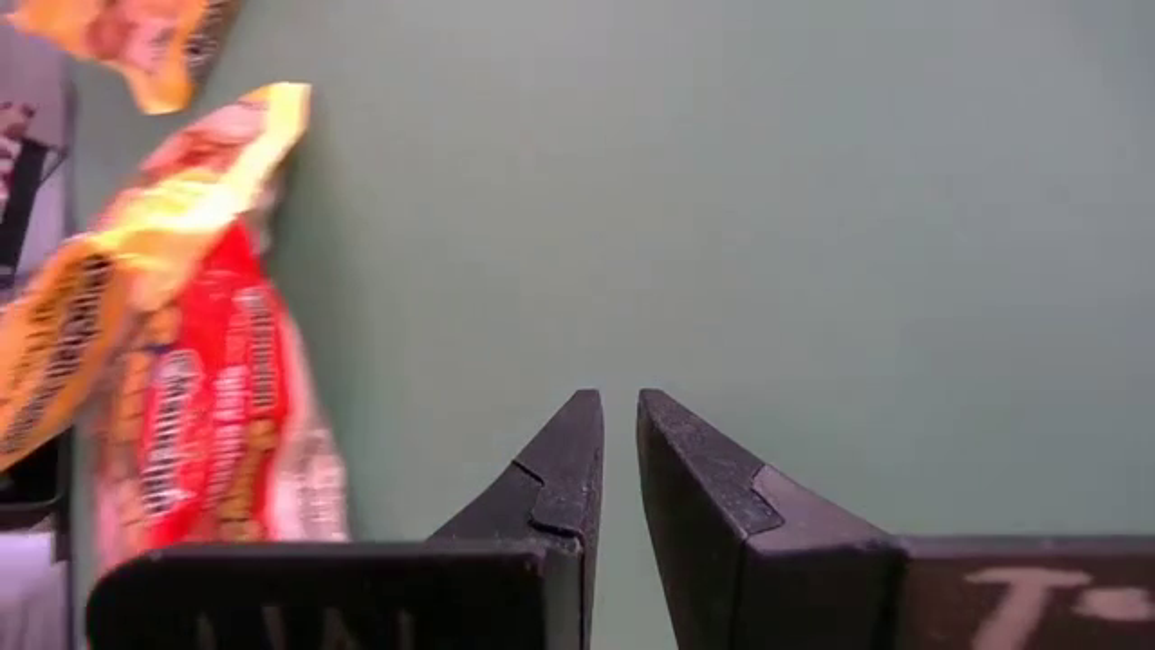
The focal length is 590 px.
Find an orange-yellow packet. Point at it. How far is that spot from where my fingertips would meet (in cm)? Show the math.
Where the fingertips would meet: at (631, 424), depth: about 10.9 cm
Orange-yellow packet: at (121, 268), depth: about 16.9 cm
Ahead = object depth - fingertip depth = 16.9 - 10.9 = 6.0 cm
Right of the fingertips: about -14.1 cm
Down from the fingertips: about -3.5 cm
Total distance = sqrt(ahead^2 + right^2 + down^2) = sqrt(6.0^2 + (-14.1)^2 + (-3.5)^2) = 15.7 cm
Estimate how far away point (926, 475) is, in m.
0.13
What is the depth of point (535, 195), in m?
0.19
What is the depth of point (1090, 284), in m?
0.12
